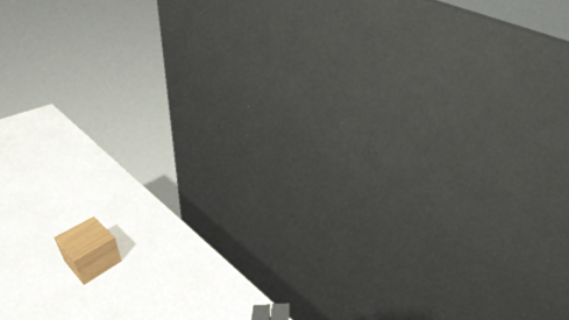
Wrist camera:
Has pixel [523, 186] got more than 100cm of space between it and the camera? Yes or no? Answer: no
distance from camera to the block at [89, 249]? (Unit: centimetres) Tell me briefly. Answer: The depth of the block at [89, 249] is 47.5cm.
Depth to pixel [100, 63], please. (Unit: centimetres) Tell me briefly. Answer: From the viewpoint of this photo, pixel [100, 63] is 233.9cm away.
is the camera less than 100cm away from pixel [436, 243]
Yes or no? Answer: yes
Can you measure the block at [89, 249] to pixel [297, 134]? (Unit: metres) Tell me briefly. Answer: The distance from the block at [89, 249] to pixel [297, 134] is 0.405m.
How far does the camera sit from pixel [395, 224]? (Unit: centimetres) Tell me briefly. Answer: The depth of pixel [395, 224] is 66.0cm.
